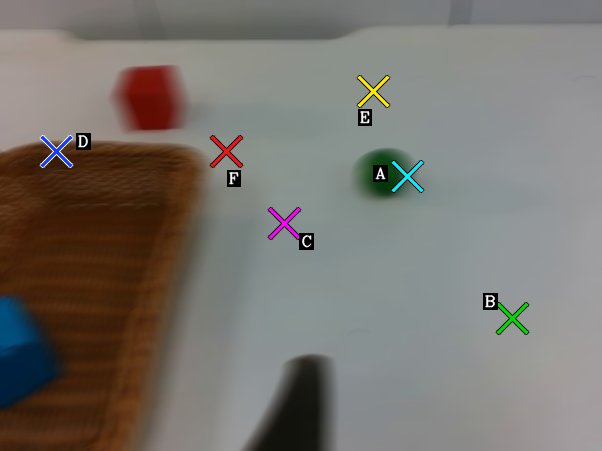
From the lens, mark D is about 20 inches away.
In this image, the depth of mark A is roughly 22 inches.
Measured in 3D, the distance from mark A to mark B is 7 inches.
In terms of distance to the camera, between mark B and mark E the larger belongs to mark E.
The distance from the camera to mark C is 21 inches.
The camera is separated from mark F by 24 inches.
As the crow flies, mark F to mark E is 7 inches.
